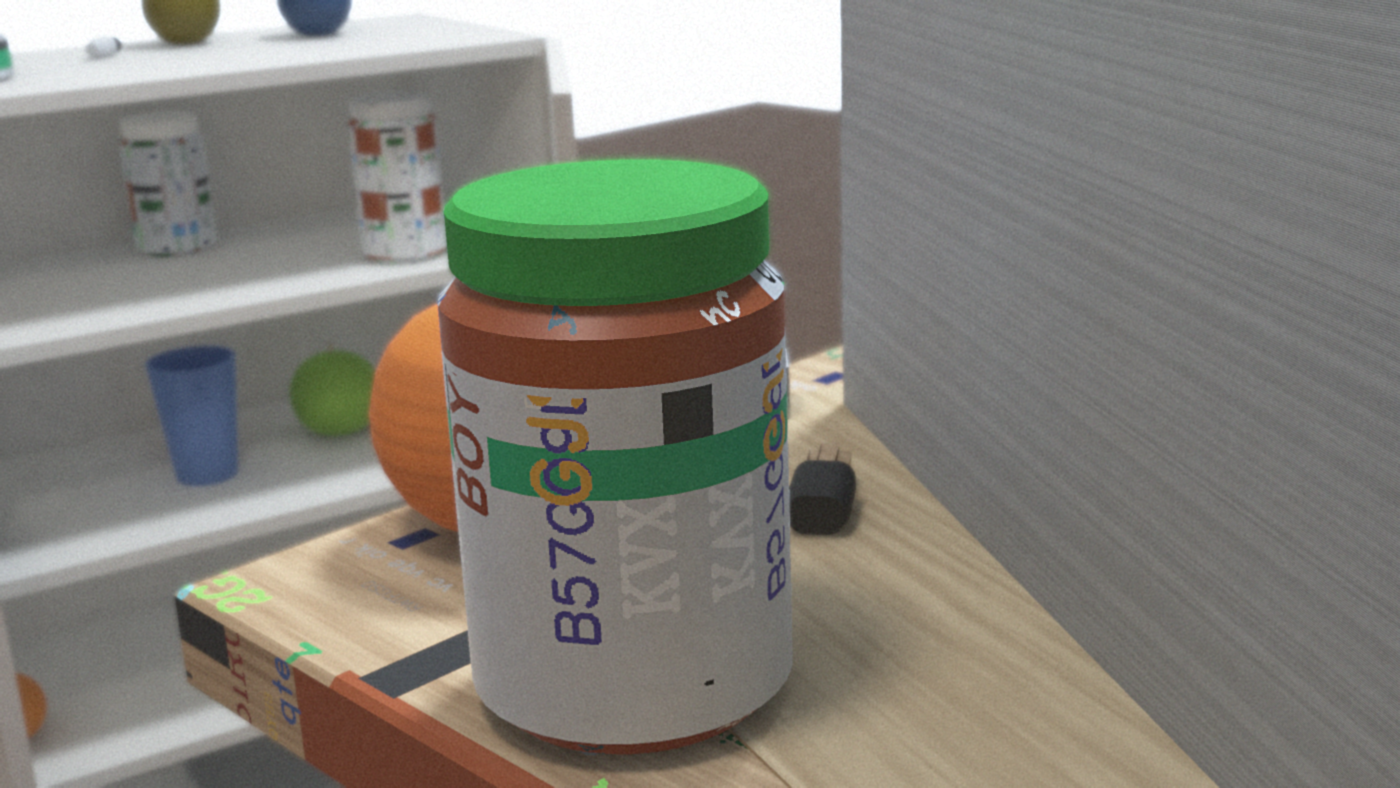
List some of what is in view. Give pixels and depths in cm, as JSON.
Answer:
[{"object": "jar", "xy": [619, 449], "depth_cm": 30.2}]

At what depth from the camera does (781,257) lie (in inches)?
168.20

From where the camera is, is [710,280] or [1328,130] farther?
[710,280]

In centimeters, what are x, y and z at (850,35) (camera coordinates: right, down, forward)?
(4.3, -10.3, 47.4)

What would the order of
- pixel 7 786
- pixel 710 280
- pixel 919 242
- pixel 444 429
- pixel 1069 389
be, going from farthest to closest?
pixel 7 786
pixel 919 242
pixel 444 429
pixel 1069 389
pixel 710 280

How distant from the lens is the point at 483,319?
30.5 cm

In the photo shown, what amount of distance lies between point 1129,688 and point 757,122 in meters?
5.918

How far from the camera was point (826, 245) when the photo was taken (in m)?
4.373

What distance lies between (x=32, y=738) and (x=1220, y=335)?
4.293 ft

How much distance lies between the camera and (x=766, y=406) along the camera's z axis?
0.318 meters

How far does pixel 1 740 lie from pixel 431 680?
736 mm

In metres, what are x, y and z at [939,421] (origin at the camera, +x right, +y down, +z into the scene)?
(0.064, 0.007, 0.438)

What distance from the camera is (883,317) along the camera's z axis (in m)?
0.473

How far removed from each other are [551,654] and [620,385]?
0.058 m

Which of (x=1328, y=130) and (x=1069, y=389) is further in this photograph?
(x=1069, y=389)

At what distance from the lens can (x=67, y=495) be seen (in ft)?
4.645

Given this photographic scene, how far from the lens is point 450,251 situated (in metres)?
0.313

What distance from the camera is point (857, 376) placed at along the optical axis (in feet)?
1.652
